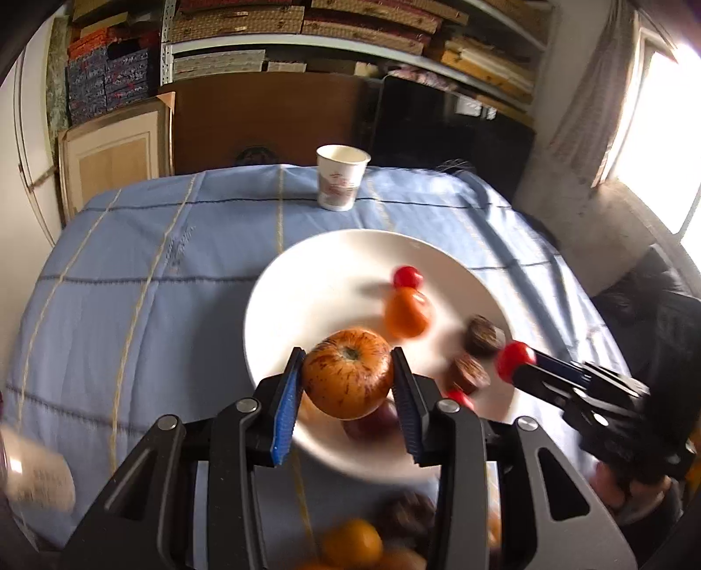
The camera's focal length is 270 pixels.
Width-wise, the paper cup at pixel (x=341, y=181) comes in at 6cm.
From where the picture was taken, the paper cup at pixel (x=341, y=181) is about 34cm away.
